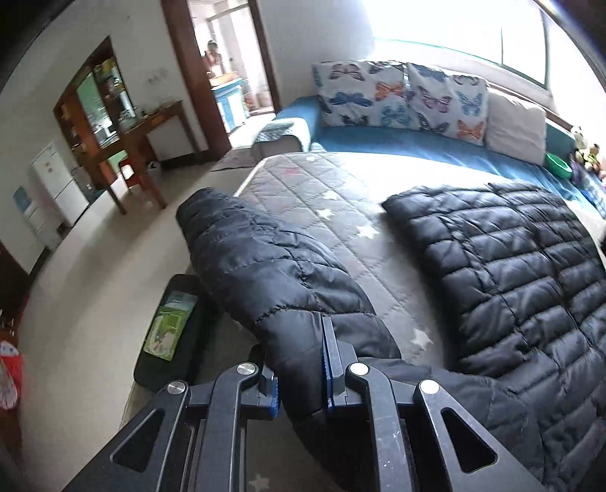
Query: Give me the range from the camera to the surface at (154, 289).
A. 2059 mm
B. 885 mm
C. 1350 mm
D. 580 mm
Result: C.
Query: Which has the lower depth value, the surface at (307, 187) or the surface at (463, 117)?
A. the surface at (307, 187)
B. the surface at (463, 117)
Result: A.
Query: Need the farther of the surface at (407, 147) and the surface at (322, 210) from the camera.
A. the surface at (407, 147)
B. the surface at (322, 210)
Result: A.
Query: More than 2000 mm between the camera and the surface at (464, 100)?
A. Yes
B. No
Result: B.
Query: How far does the surface at (407, 147) sit from the surface at (154, 289)?
A. 3776 mm
B. 1844 mm
Result: B.
